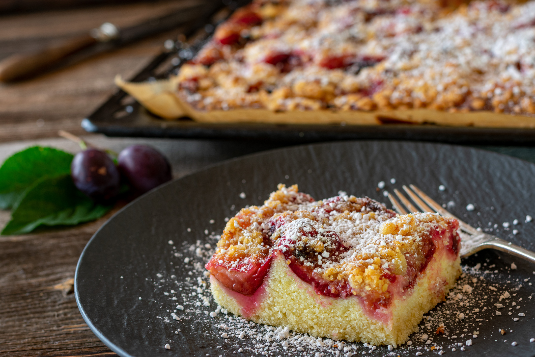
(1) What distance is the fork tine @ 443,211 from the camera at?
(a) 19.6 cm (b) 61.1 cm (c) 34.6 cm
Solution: c
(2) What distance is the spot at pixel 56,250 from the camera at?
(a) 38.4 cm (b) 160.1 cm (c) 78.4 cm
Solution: a
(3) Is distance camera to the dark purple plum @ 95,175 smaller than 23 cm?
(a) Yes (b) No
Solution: b
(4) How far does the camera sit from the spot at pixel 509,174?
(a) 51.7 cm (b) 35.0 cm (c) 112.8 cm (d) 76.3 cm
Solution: b
